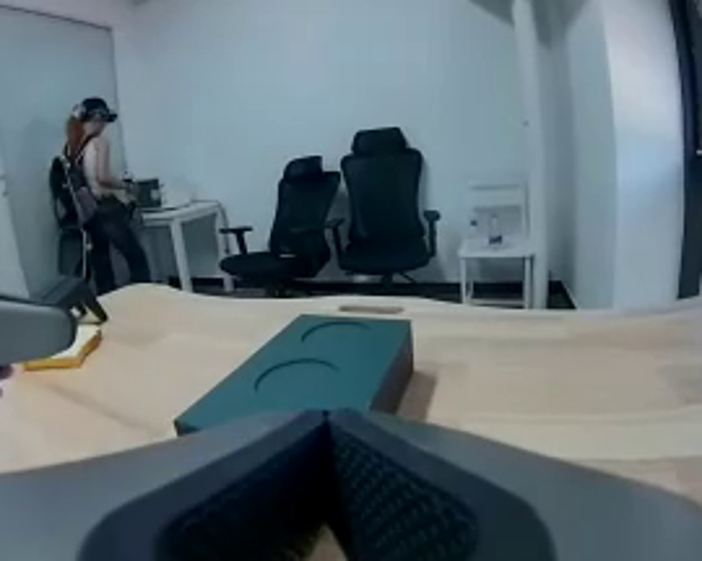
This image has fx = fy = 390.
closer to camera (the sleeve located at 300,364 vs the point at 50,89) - The sleeve located at 300,364
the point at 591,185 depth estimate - 1.57m
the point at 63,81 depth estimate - 2.31m
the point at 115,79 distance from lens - 2.75m
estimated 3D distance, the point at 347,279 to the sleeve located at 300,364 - 2.33m
